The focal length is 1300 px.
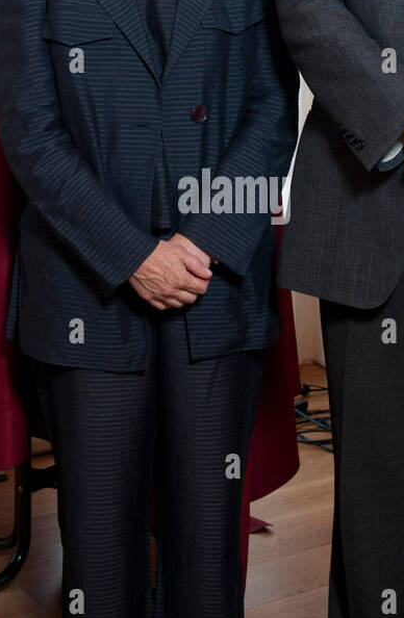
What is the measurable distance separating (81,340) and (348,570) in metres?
0.55

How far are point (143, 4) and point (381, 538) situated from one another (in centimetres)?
90

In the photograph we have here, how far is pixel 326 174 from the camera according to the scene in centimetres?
191

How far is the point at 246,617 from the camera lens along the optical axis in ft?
8.82

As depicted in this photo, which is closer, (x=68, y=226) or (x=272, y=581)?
(x=68, y=226)

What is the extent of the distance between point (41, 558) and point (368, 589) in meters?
1.16

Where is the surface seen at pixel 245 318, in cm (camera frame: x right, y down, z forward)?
(7, 2, 209)

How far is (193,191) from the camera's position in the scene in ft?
6.69

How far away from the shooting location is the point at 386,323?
1913mm

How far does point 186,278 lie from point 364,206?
0.30 meters

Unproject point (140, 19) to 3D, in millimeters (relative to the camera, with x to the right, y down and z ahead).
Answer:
(-95, -445, 1983)

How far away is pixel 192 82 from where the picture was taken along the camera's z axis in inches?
79.2

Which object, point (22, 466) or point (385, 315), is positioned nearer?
point (385, 315)

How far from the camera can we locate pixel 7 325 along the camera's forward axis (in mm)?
2212

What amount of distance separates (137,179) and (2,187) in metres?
0.51

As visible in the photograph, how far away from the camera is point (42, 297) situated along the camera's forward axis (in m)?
2.08

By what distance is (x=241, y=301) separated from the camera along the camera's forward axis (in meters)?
2.09

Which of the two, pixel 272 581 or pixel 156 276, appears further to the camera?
pixel 272 581

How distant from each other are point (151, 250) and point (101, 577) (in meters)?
0.55

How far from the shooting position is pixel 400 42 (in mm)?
1818

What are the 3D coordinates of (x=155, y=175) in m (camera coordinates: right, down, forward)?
(-0.07, -0.21, 2.02)
